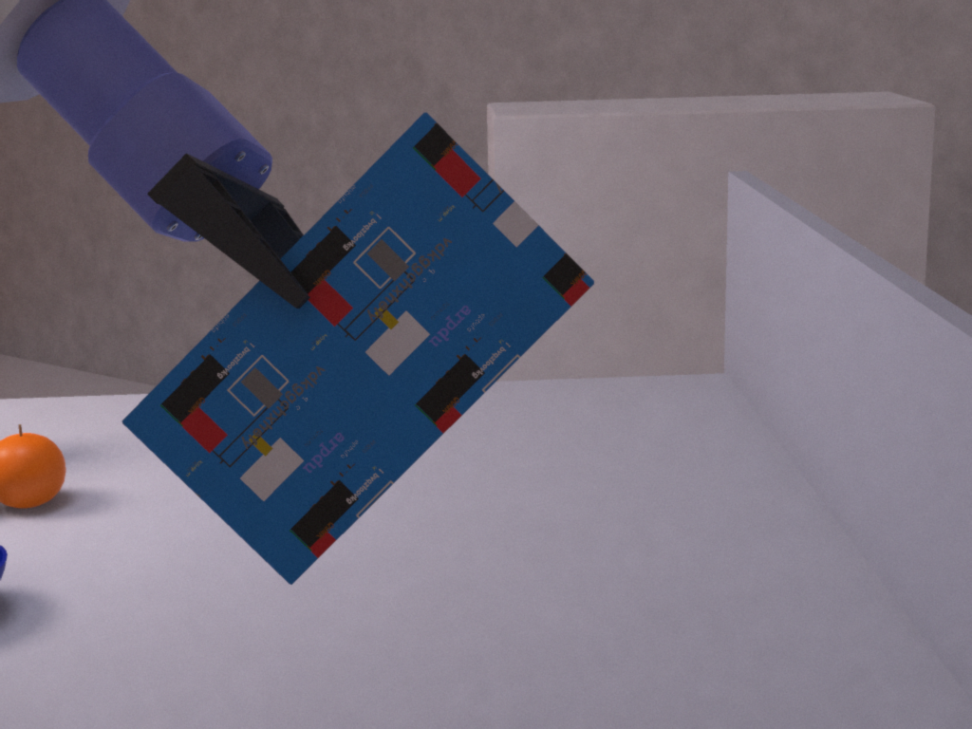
What's the as-the-crow-flies distance from the spot at (55, 478) to the box seen at (359, 350)? Roughly is fine. -> ~0.8 m
From the camera's point of view, is the spot at (588, 149) or the box seen at (359, 350) farther away? -> the spot at (588, 149)
How far off is the spot at (24, 453) from the spot at (628, 223)? Roughly is fine. -> ~1.0 m
Can you estimate how far the spot at (120, 231) is from the spot at (163, 369)? Roughly is fine. -> ~0.4 m
Which one is more in the foreground, the spot at (120, 231) or the spot at (44, 454)? -> the spot at (44, 454)
Could you check which is nearer to the camera, the spot at (163, 369) or the spot at (24, 453)? -> the spot at (24, 453)
Estimate how far from the lens the spot at (628, 223) is. Roughly is fine. -> ~2.0 m
Under 0.58 m from the camera, the spot at (55, 478)? -> no
